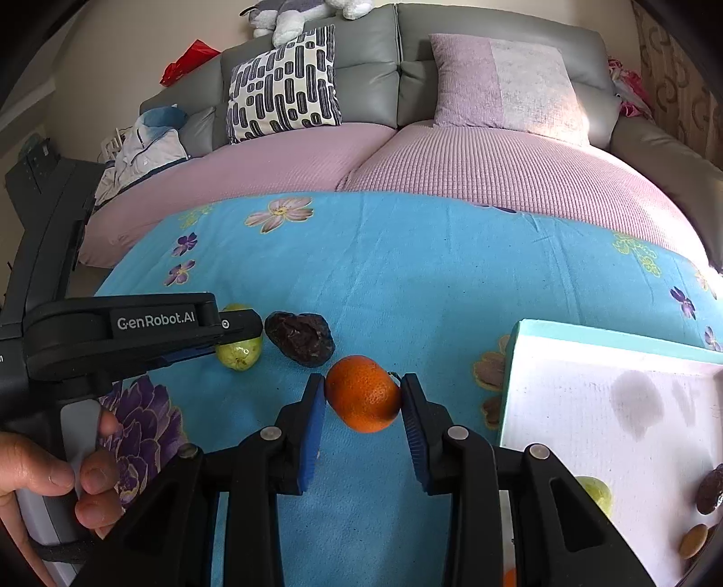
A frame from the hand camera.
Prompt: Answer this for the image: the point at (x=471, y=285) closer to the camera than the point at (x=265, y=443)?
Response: No.

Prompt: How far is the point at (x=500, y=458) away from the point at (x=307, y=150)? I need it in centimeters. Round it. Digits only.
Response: 60

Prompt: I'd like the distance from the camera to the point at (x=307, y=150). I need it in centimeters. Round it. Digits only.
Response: 51

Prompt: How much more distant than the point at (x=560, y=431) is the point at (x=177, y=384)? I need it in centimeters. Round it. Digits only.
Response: 6

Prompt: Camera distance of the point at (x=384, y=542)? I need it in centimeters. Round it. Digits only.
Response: 10

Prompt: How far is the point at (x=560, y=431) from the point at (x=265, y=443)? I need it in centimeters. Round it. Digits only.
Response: 15

